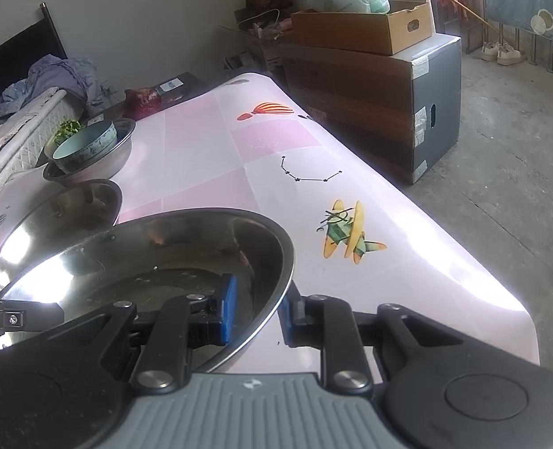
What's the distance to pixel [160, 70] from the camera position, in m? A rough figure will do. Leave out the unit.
1.80
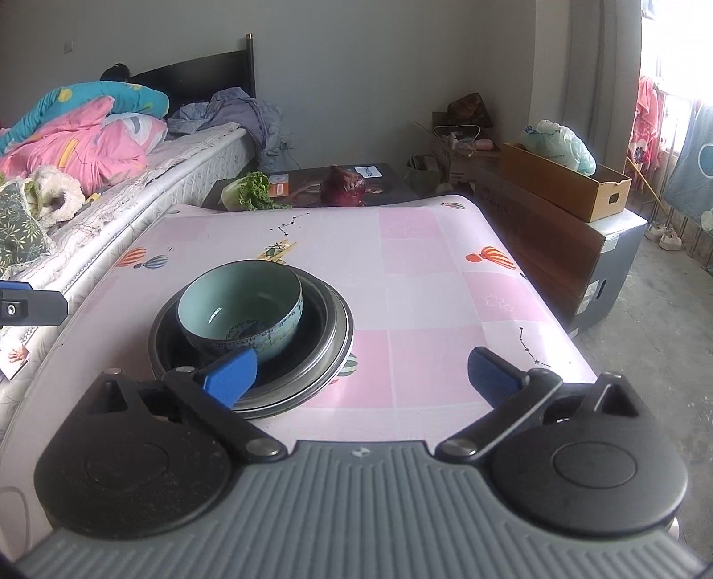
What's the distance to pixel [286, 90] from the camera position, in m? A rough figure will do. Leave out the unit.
1.73
